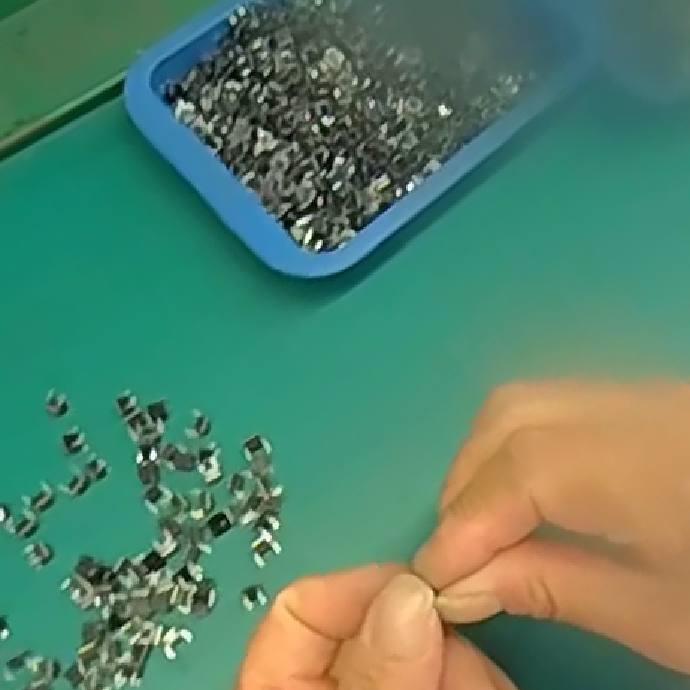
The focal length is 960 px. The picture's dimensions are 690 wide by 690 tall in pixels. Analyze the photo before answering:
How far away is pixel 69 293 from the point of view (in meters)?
0.35

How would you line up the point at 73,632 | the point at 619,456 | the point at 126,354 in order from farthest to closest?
the point at 126,354 → the point at 73,632 → the point at 619,456

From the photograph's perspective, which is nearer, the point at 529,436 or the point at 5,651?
the point at 529,436

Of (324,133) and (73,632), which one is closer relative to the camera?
(73,632)

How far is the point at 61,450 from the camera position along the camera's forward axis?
32.7 cm

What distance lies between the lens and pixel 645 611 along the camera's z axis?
0.707 ft

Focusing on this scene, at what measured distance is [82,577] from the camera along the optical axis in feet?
1.01

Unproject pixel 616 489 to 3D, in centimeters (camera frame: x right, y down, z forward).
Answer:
(5.7, 3.1, 20.1)

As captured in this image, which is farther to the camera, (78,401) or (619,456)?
(78,401)

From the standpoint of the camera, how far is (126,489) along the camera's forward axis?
1.056ft

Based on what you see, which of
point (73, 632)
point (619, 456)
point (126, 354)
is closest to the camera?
point (619, 456)

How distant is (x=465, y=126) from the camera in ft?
1.15

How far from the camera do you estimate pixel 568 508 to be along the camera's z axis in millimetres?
205

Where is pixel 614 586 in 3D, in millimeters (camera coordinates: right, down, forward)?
(62, 55, 217)

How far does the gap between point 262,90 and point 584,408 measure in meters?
0.20

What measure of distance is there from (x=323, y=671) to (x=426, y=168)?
182 millimetres

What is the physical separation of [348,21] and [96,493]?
0.639ft

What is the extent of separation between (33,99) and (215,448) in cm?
15.9

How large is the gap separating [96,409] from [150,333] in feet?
0.11

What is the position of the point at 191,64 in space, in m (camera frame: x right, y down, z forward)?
(-0.058, -0.106, 0.366)

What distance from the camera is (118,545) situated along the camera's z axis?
0.31 metres

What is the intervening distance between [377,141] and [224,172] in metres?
0.06

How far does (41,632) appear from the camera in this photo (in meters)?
0.31
